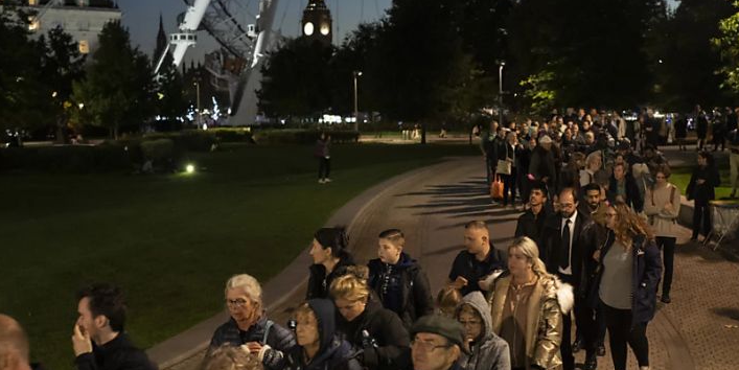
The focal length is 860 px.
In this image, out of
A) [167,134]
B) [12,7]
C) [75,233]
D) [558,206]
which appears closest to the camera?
[558,206]

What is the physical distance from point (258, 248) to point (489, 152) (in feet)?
34.3

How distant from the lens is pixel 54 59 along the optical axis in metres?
78.5

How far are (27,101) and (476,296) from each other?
134ft

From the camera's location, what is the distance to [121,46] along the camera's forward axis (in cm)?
6446

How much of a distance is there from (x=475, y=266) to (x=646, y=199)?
6395mm

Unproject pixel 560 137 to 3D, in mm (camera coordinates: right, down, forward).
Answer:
(5548, -1381, 25201)

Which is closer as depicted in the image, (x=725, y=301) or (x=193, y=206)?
(x=725, y=301)

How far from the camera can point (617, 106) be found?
5461cm

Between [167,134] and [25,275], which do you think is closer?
[25,275]

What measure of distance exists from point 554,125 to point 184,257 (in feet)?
51.2

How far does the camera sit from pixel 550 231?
8.96 metres

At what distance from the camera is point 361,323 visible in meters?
5.44

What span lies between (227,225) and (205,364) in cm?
1675

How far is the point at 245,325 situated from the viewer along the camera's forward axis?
17.4ft

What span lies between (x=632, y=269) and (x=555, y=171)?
11648mm

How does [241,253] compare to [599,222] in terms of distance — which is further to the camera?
[241,253]

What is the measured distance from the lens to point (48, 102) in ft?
173

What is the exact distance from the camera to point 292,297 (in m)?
12.8

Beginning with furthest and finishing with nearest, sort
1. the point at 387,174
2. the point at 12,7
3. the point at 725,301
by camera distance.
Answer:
the point at 12,7 > the point at 387,174 > the point at 725,301

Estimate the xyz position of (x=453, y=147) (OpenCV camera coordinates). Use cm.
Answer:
(557, -248, 5775)

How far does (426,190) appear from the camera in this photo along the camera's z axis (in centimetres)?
2853

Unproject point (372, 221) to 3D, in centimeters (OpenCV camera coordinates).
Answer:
(8, 89, 2130)
